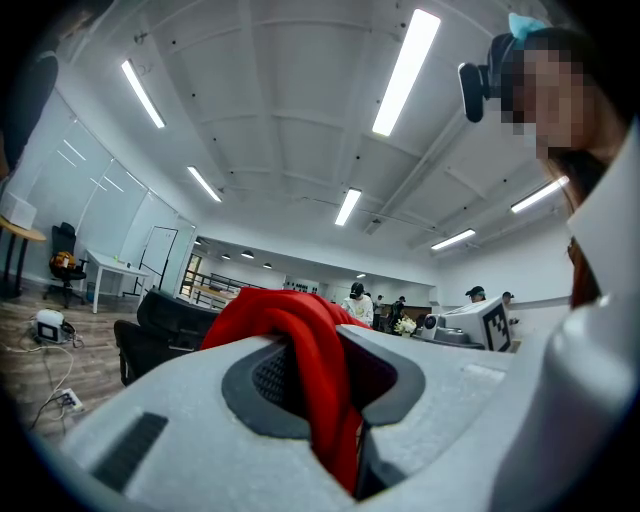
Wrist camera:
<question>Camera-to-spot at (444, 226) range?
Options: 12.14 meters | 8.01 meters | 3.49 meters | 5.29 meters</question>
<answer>3.49 meters</answer>
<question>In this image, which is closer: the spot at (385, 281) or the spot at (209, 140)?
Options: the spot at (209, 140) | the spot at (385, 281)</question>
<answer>the spot at (209, 140)</answer>
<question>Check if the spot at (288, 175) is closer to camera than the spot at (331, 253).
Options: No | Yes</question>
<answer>Yes</answer>
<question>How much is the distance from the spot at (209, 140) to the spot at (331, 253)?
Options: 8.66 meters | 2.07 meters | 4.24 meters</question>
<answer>4.24 meters</answer>
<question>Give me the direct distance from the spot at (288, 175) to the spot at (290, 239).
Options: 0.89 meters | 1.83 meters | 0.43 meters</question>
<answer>1.83 meters</answer>
